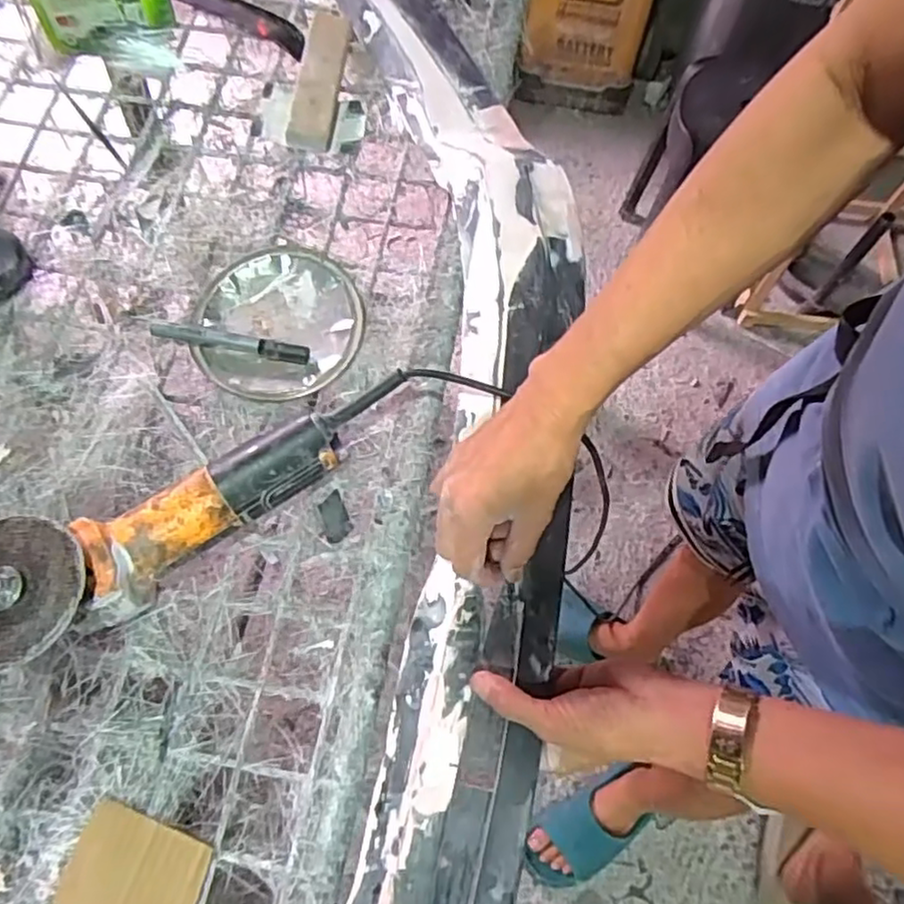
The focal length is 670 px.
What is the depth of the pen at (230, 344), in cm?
59.7
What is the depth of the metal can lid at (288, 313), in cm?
60.7
